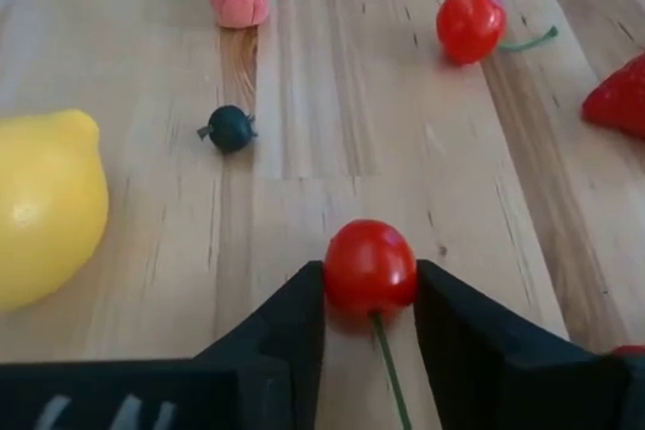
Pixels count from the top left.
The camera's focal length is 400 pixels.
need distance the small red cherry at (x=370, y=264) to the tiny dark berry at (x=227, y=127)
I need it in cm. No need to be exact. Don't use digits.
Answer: Seven centimetres.
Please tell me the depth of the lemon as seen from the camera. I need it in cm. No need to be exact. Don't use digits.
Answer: Nine centimetres.
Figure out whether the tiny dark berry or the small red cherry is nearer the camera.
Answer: The small red cherry.
